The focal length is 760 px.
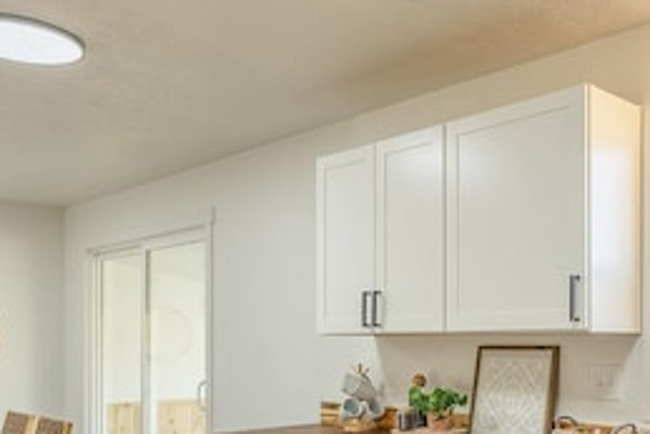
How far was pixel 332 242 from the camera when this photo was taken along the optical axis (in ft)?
11.2

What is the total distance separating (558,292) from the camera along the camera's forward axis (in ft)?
7.82

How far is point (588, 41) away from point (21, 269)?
4.80m

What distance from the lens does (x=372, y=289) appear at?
3.16 metres

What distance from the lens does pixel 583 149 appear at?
7.78ft

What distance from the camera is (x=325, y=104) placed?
3637 mm

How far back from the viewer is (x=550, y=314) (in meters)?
2.40

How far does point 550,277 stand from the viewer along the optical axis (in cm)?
242

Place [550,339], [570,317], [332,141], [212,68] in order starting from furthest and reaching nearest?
[332,141], [212,68], [550,339], [570,317]

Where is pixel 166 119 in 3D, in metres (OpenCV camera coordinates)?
(-0.71, -0.44, 3.99)

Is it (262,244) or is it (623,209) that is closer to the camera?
(623,209)

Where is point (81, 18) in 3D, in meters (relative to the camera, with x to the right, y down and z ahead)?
(-0.77, -0.63, 2.87)

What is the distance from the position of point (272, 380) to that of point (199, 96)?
150cm

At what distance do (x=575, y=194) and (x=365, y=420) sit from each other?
4.89 feet

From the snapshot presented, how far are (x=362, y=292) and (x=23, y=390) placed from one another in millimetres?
3898

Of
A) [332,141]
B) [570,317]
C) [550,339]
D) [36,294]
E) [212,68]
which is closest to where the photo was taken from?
[570,317]

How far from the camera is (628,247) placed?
2.44 metres

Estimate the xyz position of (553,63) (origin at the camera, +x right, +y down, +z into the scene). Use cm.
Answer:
(88, -58, 294)

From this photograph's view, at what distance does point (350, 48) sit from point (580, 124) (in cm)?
97

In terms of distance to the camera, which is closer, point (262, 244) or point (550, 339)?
point (550, 339)

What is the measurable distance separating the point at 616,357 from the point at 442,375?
877 millimetres

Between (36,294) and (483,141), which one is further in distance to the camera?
(36,294)

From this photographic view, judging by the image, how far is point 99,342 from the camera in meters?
5.93
